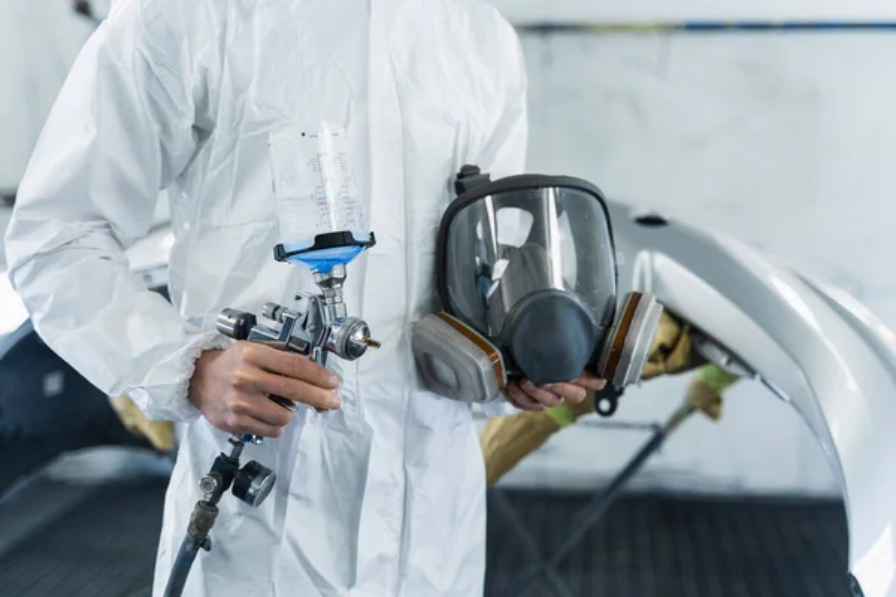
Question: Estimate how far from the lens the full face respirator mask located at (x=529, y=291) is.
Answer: Approx. 118.2 cm

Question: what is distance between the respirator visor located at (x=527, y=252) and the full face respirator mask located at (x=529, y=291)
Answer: Approx. 4.1 cm

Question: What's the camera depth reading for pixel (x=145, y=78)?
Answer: Approx. 111.3 cm

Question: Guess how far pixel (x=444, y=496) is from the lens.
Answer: Approx. 126.5 cm

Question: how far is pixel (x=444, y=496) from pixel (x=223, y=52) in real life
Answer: Approx. 47.2 cm

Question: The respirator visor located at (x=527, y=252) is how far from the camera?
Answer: Approx. 120.2 cm

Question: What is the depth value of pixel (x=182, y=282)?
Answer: Approx. 120.1 cm

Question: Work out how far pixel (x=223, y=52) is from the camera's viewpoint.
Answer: Approx. 114.3 cm

